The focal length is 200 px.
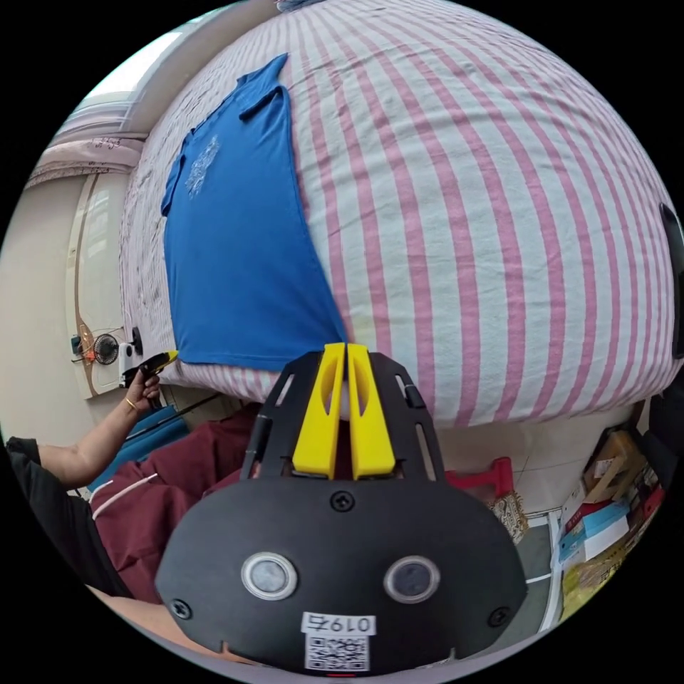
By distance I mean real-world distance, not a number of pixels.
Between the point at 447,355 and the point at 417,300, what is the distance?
58 mm

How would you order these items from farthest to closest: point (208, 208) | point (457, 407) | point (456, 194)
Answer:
point (208, 208) → point (457, 407) → point (456, 194)

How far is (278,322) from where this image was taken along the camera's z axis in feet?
0.83

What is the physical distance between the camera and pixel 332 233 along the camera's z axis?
0.20 metres

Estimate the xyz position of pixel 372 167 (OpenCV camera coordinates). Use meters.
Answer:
(0.030, -0.190, 0.161)

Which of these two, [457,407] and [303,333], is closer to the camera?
[457,407]

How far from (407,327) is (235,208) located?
32.8 cm

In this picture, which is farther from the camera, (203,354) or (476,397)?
(203,354)

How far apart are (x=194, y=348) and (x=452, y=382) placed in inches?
20.77

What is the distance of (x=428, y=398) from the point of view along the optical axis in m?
0.19

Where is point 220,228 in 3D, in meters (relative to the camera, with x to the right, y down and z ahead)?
(-0.223, -0.211, 0.281)

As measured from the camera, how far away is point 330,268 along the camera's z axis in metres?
0.21

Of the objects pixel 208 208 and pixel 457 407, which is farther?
pixel 208 208

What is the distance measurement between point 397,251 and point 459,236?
0.06m

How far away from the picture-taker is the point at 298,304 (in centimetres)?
23.2

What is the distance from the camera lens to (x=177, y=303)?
1.430 feet

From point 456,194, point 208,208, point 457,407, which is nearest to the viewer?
point 456,194

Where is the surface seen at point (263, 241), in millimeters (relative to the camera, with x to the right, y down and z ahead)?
(-111, -143, 240)

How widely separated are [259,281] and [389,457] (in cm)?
27.0

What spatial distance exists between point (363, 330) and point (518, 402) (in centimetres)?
17.8

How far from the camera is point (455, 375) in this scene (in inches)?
6.62

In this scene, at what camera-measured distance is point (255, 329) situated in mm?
278

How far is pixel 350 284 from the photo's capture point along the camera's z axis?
0.20 m
